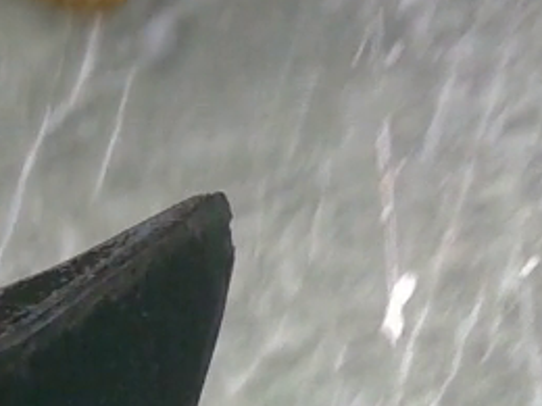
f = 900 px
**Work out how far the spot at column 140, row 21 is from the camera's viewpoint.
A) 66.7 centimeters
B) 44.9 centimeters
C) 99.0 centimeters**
B)

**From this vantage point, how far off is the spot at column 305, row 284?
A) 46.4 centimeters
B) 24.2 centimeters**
A)

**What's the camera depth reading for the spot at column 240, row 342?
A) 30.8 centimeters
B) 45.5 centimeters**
B)

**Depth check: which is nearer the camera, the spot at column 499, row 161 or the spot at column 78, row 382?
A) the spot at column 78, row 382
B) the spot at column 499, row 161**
A)

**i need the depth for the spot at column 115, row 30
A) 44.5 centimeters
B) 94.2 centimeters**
A)

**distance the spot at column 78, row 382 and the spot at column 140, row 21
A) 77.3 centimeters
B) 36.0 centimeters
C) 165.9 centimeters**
B)

